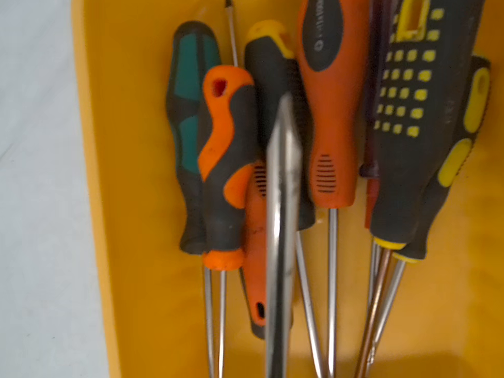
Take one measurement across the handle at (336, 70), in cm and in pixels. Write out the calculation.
True size ≈ 2.7 cm
Edge pixels: (300, 70), (364, 71)
Size in the image = √((364 − 300)² + (71 − 70)²) = 64 px
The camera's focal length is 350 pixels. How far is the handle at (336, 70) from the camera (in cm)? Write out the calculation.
Distance = focal length × true size / size in the image = 350 × 2.7 / 64 = 14.8 cm
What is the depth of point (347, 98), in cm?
14.7
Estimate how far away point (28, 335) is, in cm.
25.5
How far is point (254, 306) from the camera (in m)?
0.17
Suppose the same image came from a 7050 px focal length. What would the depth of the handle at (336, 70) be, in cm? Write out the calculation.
Distance = focal length × true size / size in the image = 7050 × 2.7 / 64 = 297.4 cm
